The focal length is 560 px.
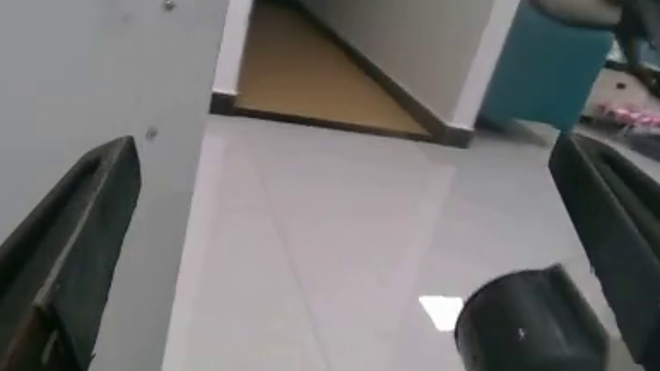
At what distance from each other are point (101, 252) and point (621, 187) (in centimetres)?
9.8

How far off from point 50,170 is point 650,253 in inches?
16.88

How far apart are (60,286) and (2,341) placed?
0.012 m

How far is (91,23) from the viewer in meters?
0.391

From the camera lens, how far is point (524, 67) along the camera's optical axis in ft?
6.976

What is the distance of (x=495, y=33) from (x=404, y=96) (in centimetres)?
52.0

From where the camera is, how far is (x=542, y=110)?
223.1cm

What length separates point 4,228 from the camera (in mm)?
430

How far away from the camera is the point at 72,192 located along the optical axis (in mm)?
103

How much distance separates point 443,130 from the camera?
2.182 m

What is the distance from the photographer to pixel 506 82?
2171 mm

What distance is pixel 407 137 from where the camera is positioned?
2.199 meters

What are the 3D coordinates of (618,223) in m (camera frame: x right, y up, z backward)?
(0.051, -0.007, -0.101)

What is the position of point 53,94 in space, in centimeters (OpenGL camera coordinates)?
(-20.1, 6.6, -39.9)

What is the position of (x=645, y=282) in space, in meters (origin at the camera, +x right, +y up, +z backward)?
(0.051, -0.016, -0.093)

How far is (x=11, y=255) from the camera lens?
0.292 ft

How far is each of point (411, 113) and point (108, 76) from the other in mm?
2029
